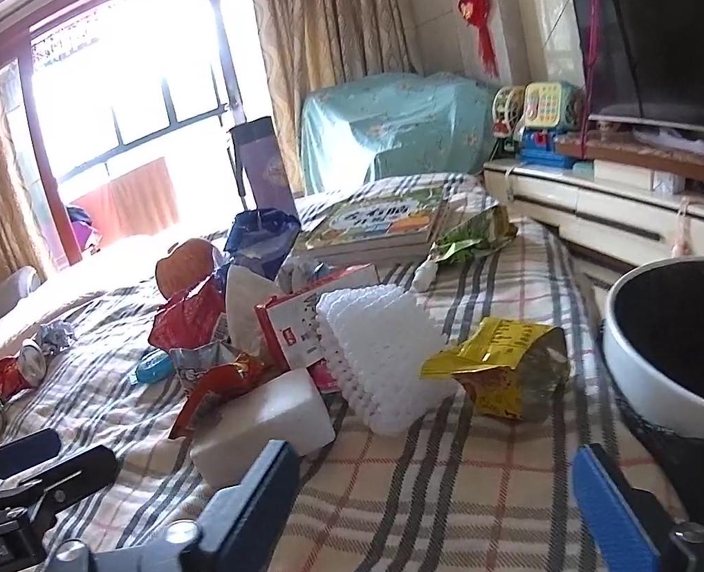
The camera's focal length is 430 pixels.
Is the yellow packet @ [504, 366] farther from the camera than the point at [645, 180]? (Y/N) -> N
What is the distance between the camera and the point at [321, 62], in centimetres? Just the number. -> 239.8
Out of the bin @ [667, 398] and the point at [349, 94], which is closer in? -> bin @ [667, 398]
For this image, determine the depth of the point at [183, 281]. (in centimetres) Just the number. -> 49.7
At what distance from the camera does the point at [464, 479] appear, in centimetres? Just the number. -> 18.0
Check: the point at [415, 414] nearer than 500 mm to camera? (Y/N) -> Y
